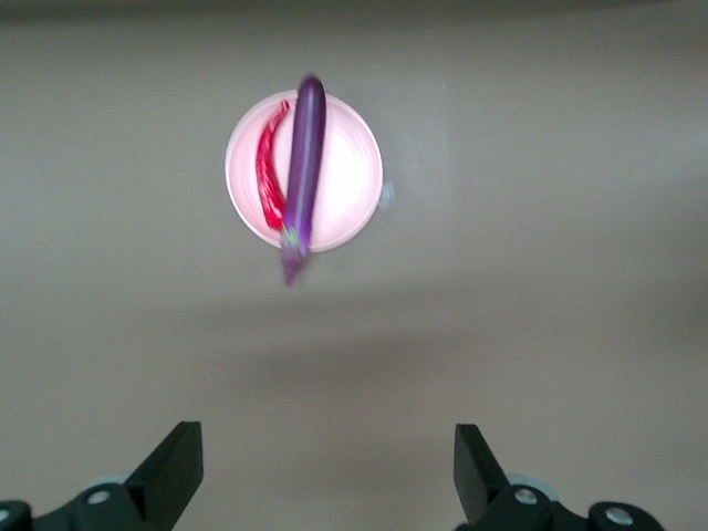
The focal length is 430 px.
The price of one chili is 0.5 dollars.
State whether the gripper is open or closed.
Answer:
Open
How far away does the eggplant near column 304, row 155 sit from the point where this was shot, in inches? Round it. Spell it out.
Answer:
twenty inches
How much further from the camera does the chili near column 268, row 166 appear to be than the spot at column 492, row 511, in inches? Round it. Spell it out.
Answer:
seventeen inches
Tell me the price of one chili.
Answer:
One chili costs 0.5 dollars.
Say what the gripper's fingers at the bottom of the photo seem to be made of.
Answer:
Black plastic or metal
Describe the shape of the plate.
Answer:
The plate is round.
